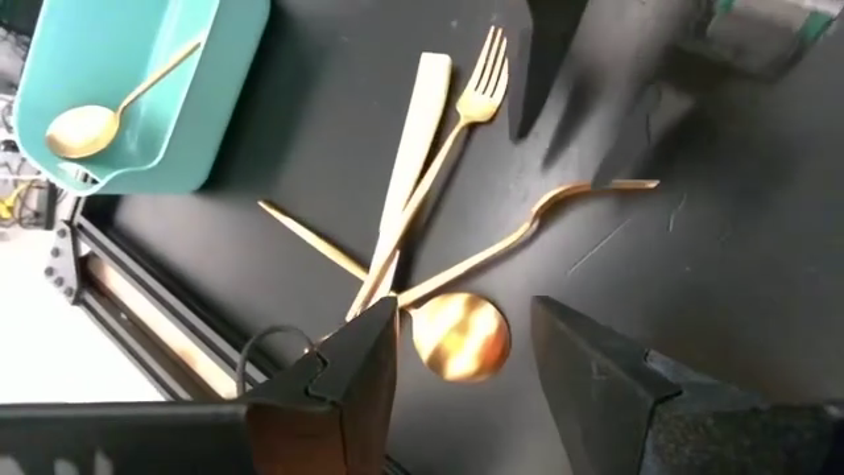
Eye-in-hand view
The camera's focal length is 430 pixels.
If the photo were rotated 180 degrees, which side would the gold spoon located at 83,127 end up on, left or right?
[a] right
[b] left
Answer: a
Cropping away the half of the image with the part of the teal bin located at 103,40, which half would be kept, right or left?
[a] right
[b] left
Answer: a
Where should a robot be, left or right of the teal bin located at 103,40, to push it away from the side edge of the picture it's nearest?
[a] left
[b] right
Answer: a
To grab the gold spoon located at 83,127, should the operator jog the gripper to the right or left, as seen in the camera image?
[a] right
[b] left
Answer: b
